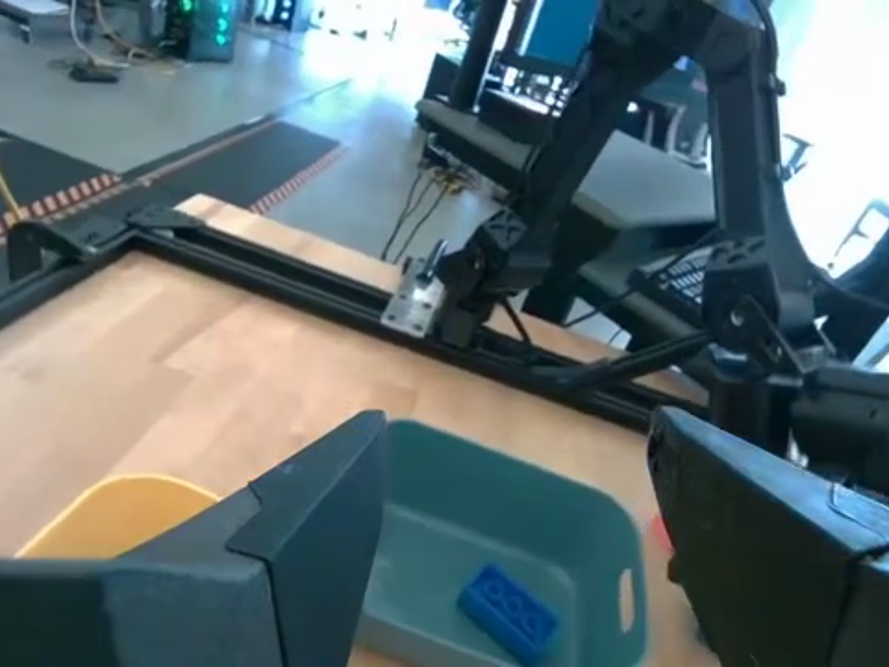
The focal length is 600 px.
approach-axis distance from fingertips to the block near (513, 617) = 219 mm
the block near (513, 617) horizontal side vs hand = right
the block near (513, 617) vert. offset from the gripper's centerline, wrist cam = 259 mm down
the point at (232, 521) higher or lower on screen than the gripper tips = lower
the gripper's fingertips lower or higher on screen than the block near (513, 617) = higher
